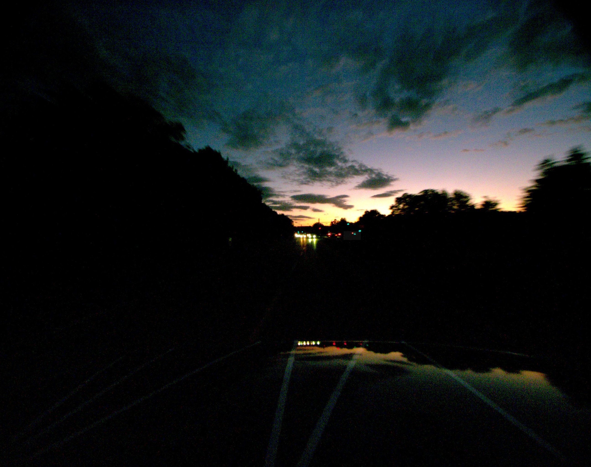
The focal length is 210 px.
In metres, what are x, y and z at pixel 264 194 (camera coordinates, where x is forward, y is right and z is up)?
(63.23, -9.92, 12.63)

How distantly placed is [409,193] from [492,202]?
18043mm

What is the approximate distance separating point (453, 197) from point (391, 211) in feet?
47.8

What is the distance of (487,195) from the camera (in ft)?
139

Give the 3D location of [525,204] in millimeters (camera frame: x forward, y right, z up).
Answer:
(31583, 34766, 4689)

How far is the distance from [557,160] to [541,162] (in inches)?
50.5

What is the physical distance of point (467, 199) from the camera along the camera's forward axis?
46.3 metres

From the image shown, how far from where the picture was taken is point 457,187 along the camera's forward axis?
4868cm

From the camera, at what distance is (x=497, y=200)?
41468 mm

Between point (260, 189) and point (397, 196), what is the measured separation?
40.1 meters

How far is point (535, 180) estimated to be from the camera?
25.9m

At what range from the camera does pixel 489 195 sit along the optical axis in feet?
137

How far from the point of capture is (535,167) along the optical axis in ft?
85.2

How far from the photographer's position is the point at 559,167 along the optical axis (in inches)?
936

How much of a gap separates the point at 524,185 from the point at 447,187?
2514cm

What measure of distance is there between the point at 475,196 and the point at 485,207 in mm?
3912

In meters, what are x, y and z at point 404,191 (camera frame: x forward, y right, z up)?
(60.04, 31.30, 12.72)

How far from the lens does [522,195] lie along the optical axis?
1287 inches
